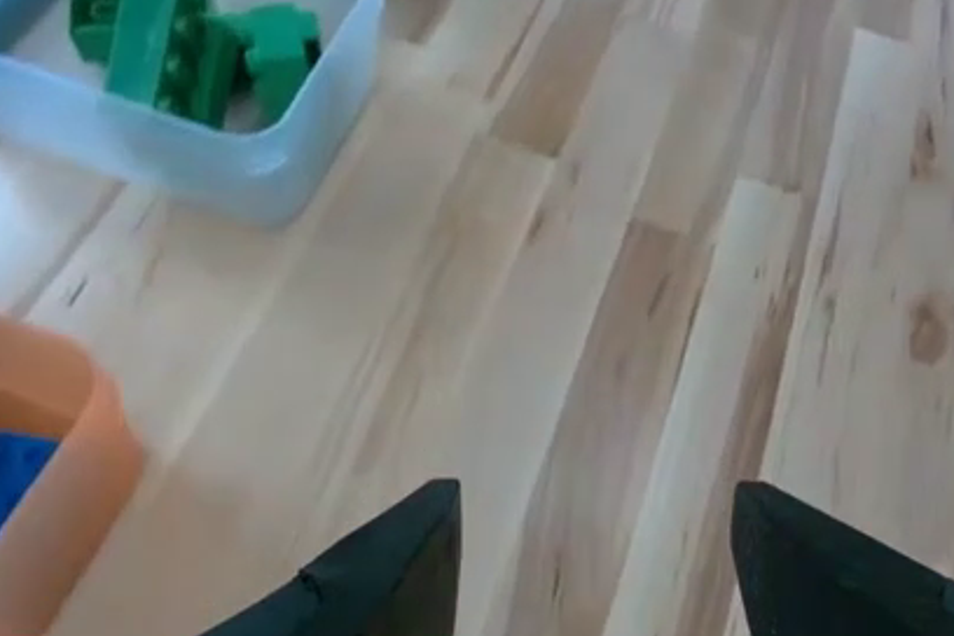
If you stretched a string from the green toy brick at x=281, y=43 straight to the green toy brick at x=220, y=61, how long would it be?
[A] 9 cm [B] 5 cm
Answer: [B]
